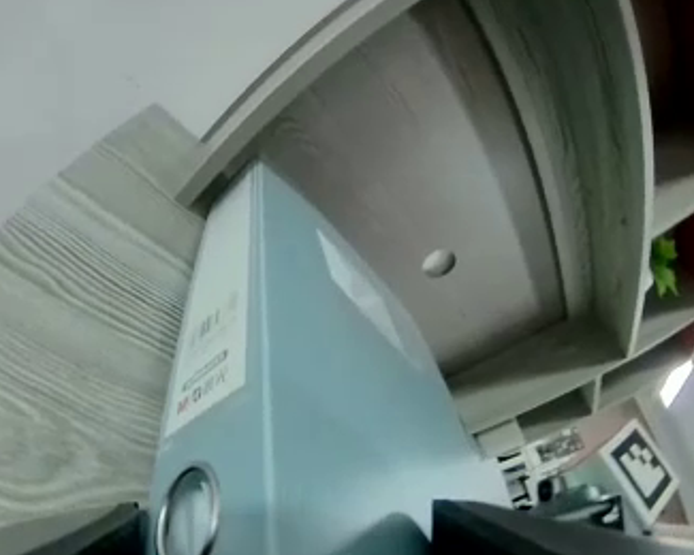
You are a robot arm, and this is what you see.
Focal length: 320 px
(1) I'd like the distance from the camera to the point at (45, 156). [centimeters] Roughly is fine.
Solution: 27 cm
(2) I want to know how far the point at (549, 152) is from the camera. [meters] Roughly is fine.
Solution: 0.36 m
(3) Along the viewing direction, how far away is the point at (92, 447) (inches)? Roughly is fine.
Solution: 3 in
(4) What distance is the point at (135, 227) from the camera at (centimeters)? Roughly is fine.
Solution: 15 cm
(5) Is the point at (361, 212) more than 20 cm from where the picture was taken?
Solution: Yes
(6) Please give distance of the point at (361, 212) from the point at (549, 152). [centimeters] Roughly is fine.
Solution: 23 cm
